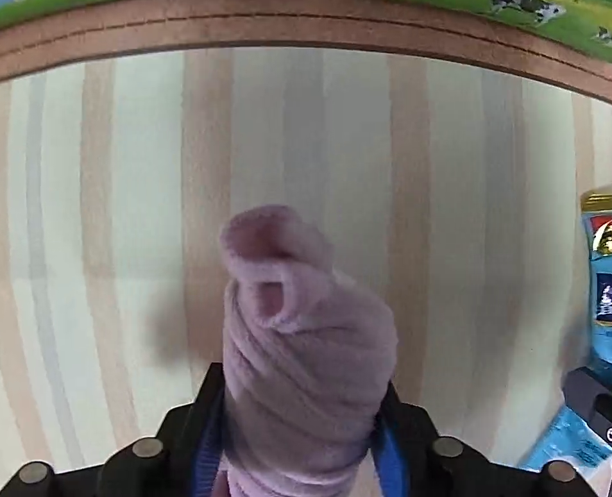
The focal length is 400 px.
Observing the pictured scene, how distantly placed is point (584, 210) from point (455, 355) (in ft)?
0.296

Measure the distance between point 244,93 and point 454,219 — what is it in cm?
8.8

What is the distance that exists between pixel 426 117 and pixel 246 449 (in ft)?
0.406

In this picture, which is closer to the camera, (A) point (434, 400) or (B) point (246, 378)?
(B) point (246, 378)

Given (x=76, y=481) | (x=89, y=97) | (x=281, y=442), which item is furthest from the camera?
(x=89, y=97)

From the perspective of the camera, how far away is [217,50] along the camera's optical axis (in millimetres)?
121

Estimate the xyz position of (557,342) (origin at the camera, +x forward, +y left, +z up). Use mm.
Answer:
(155, -120, -43)

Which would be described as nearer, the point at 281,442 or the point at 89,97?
the point at 281,442

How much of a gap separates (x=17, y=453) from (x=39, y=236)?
4.14 inches

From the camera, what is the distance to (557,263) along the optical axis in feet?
0.490

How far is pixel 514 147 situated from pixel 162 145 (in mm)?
134

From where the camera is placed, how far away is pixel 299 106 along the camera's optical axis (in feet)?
0.419

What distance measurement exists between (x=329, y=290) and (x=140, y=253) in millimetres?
72

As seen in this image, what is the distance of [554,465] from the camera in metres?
0.062

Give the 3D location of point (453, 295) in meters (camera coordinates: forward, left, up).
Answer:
(0.144, -0.057, -0.018)

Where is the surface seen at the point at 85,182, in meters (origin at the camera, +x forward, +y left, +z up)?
(0.121, 0.077, 0.024)

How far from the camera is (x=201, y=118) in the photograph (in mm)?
124

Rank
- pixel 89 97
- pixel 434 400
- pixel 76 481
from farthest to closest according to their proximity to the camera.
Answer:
pixel 434 400, pixel 89 97, pixel 76 481

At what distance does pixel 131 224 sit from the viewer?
0.410 feet

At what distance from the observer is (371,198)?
0.443ft

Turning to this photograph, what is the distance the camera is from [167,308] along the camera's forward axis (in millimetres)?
130

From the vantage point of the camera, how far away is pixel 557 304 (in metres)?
0.152

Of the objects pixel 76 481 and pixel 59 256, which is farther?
pixel 59 256
